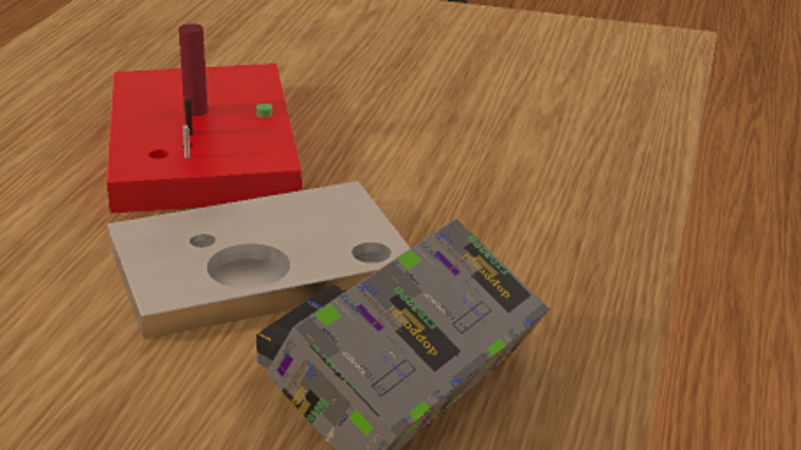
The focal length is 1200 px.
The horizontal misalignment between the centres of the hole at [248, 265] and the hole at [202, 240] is 1.7 inches.
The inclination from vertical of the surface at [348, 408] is 0°.
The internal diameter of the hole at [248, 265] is 2.1 inches.
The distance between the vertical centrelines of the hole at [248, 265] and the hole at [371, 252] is 3.2 inches.
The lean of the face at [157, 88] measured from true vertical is 90°.
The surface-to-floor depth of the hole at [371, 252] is 0.3 inches.
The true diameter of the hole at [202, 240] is 0.7 inches.
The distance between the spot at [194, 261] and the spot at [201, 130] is 6.8 inches.
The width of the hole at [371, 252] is 1.0 inches.
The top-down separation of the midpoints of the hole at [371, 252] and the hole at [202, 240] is 4.4 inches.
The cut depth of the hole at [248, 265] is 0.5 inches.
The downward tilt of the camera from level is 31°.
